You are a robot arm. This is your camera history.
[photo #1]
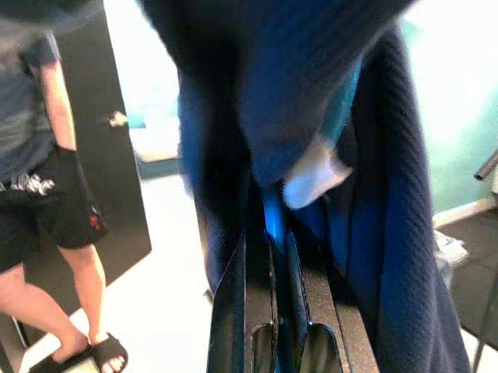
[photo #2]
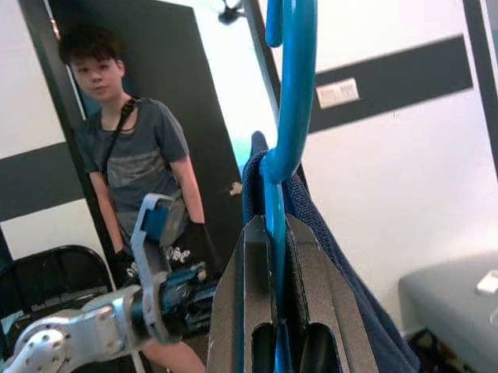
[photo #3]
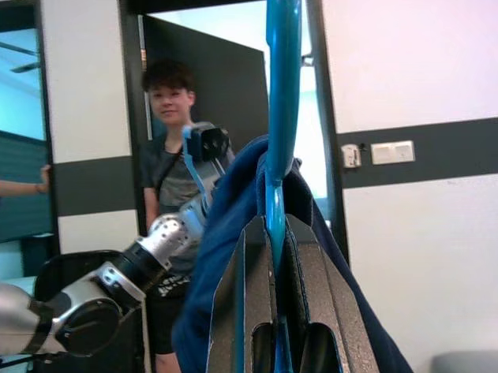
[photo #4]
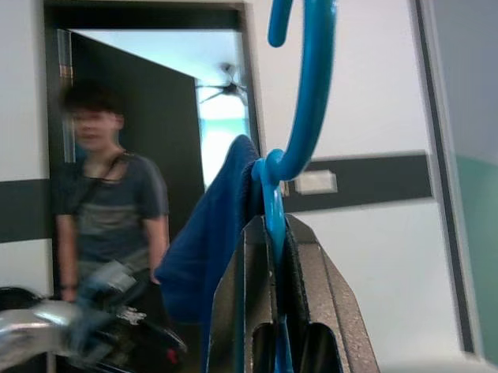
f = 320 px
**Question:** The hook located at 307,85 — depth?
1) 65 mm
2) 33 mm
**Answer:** 1)

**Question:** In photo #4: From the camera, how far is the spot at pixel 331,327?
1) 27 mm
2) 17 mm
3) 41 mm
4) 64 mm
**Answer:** 4)

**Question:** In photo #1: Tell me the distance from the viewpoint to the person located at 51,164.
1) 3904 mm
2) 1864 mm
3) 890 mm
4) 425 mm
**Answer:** 3)

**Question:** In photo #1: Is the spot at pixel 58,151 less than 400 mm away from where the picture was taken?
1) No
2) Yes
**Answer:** 1)

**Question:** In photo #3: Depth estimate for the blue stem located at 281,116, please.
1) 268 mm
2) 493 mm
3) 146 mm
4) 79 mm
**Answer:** 4)

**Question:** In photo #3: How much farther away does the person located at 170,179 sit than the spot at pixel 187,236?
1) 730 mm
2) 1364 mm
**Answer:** 1)

